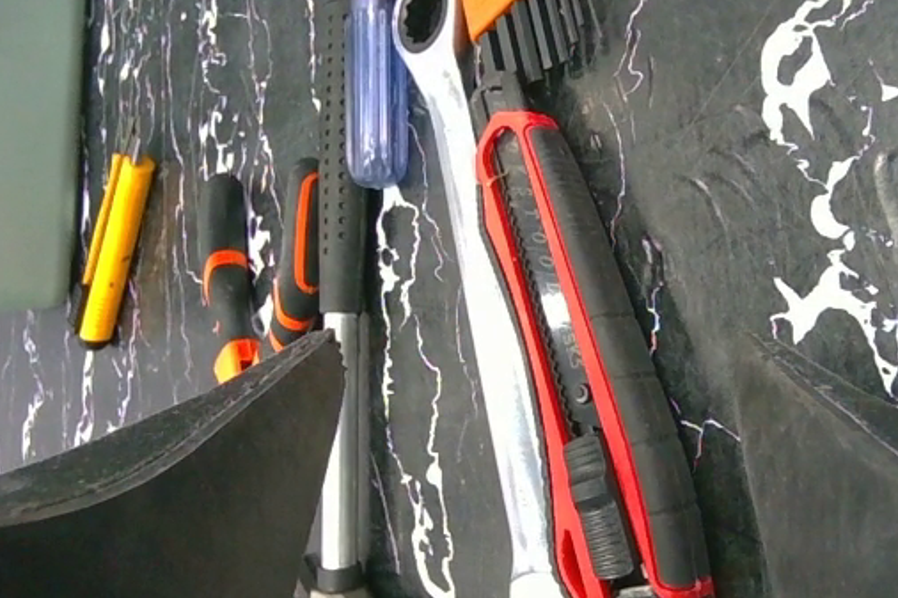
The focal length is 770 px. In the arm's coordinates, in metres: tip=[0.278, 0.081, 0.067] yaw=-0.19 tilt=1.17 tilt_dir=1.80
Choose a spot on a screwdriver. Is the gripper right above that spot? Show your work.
Screwdriver: pixel (373, 71)
Where the gripper would land: (654, 338)
Offset right in the image ≈ -0.103 m
Offset up in the image ≈ 0.089 m
Image right, in the arm's axes = (cos(yaw), sin(yaw)) = (cos(-0.19), sin(-0.19)) = (0.982, -0.189)
Image up, in the arm's axes = (-sin(yaw), cos(yaw)) = (0.189, 0.982)
Move = offset right × image right + offset up × image up = -0.103 × (0.982, -0.189) + 0.089 × (0.189, 0.982) = (-0.084, 0.107) m
Target = tip + move = (0.278, 0.081) + (-0.084, 0.107) = (0.194, 0.188) m
Distance to move = √((-0.084)² + 0.107²) = 0.136 m
Lined up (within 0.02 m)? 0.136 ≥ 0.02, so no
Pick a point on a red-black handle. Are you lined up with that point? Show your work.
Red-black handle: pixel (629, 527)
Where the gripper would land: (654, 338)
Offset right in the image ≈ -0.002 m
Offset up in the image ≈ -0.043 m
Image right, in the arm's axes = (cos(yaw), sin(yaw)) = (cos(-0.19), sin(-0.19)) = (0.982, -0.189)
Image up, in the arm's axes = (-sin(yaw), cos(yaw)) = (0.189, 0.982)
Move = offset right × image right + offset up × image up = -0.002 × (0.982, -0.189) + (-0.043) × (0.189, 0.982) = (-0.010, -0.042) m
Target = tip + move = (0.278, 0.081) + (-0.010, -0.042) = (0.268, 0.039) m
Distance to move = √((-0.010)² + (-0.042)²) = 0.043 m
Lined up (within 0.02 m)? 0.043 ≥ 0.02, so no
